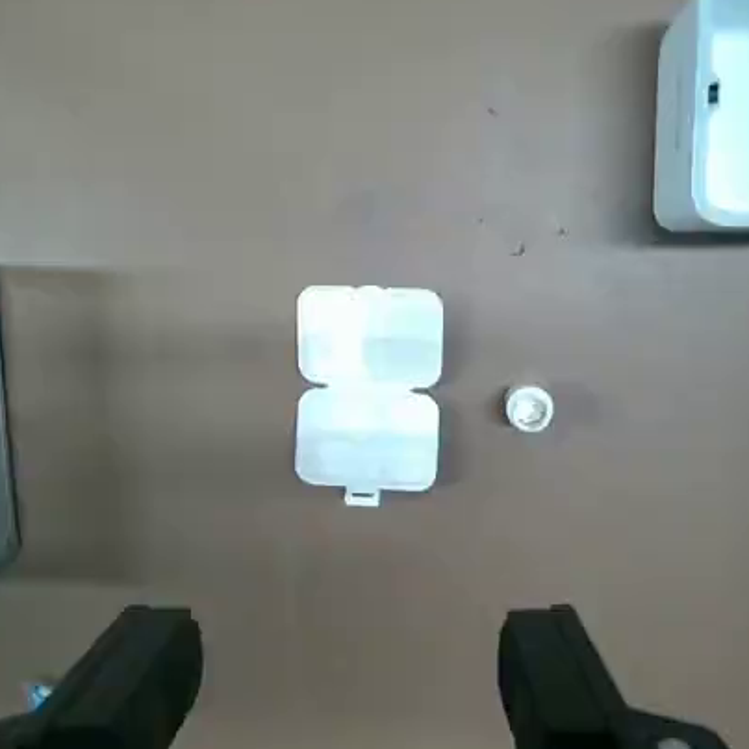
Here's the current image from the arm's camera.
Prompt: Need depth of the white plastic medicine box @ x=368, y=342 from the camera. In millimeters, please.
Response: 544 mm

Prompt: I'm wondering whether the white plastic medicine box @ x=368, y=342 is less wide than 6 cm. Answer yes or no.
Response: No

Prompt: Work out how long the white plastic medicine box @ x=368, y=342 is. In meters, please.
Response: 0.164 m

